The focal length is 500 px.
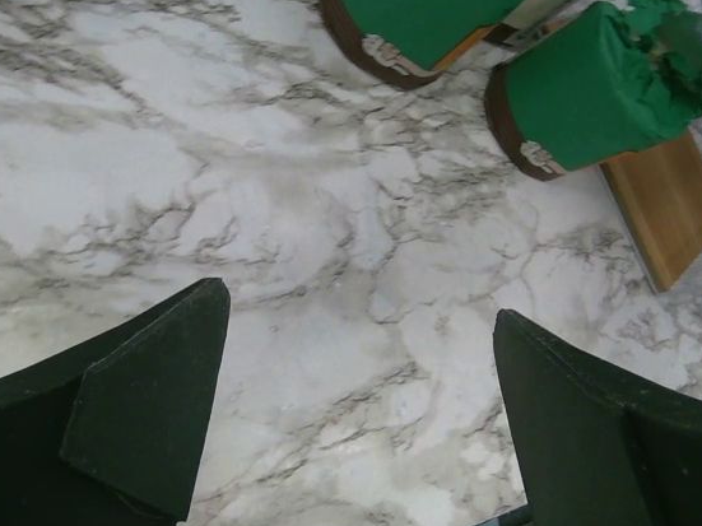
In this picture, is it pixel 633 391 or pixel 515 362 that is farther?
pixel 515 362

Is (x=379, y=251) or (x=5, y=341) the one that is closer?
(x=5, y=341)

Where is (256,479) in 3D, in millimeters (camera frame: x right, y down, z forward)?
(-52, 121, 280)

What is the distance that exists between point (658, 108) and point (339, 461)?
12.73 inches

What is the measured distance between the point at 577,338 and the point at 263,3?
36.5 cm

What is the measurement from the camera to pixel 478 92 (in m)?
0.420

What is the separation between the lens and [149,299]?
0.887 ft

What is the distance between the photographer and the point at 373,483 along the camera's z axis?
0.313 meters

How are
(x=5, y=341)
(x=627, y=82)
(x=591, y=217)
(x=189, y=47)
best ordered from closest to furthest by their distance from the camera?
(x=5, y=341) < (x=189, y=47) < (x=627, y=82) < (x=591, y=217)

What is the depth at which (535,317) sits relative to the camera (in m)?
0.406

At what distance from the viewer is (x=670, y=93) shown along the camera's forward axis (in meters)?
0.349

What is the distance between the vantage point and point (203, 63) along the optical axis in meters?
0.307

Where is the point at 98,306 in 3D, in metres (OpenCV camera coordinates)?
(-0.128, 0.022, 0.259)

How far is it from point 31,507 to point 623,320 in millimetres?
499

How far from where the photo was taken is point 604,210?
47.8cm

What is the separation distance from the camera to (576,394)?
0.088 metres

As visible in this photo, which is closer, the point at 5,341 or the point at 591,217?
the point at 5,341

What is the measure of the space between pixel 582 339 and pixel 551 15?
0.278m

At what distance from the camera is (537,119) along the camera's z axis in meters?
0.381

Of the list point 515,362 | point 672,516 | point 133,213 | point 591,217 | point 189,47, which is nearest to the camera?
point 672,516

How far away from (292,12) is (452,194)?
0.573 feet

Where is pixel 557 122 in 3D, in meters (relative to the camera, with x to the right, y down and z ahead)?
(0.158, -0.107, 0.370)

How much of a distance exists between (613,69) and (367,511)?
1.084ft
